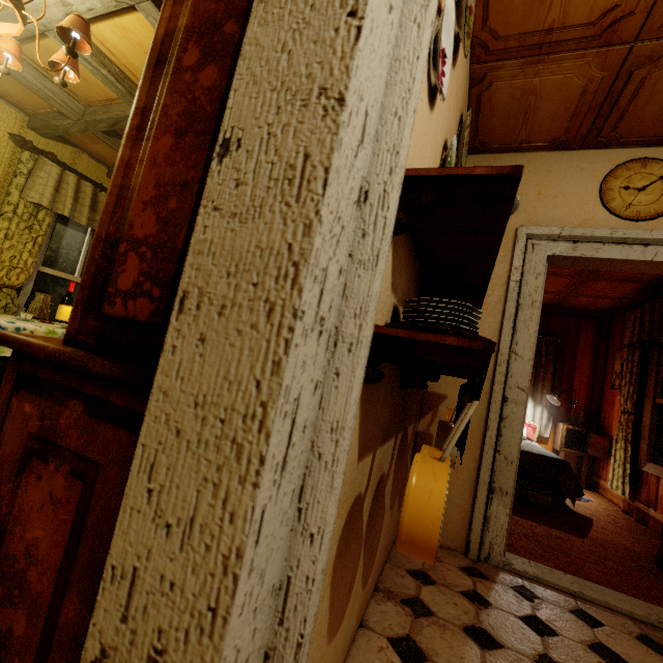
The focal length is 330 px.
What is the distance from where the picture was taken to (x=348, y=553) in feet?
3.29

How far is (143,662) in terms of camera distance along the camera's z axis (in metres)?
0.44

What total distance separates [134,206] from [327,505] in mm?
748

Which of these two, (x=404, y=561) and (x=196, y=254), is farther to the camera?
(x=404, y=561)

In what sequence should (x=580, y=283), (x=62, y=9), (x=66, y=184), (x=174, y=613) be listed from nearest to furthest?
(x=174, y=613), (x=62, y=9), (x=66, y=184), (x=580, y=283)

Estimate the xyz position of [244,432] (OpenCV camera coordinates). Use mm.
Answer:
(-117, 137, 450)

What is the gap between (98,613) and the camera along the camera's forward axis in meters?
0.48

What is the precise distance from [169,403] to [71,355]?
337 millimetres

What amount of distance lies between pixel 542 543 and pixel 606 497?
3.18m

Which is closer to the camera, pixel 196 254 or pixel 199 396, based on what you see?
pixel 199 396

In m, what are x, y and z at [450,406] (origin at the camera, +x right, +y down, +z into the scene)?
(0.86, 0.54, 2.39)

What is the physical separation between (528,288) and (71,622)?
8.82ft

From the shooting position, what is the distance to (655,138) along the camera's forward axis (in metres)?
2.17

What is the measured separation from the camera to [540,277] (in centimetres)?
233

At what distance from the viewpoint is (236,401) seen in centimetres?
46

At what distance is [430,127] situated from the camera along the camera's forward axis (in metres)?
1.15

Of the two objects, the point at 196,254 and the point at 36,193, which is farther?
the point at 36,193

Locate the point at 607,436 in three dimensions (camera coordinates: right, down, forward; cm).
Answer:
(421, 160, 506)

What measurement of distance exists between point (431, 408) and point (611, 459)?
3.79m

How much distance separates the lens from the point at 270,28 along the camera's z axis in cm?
57

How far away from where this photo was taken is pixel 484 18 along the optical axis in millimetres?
1692

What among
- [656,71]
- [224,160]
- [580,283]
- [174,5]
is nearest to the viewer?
[224,160]

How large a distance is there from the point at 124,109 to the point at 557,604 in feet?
15.6
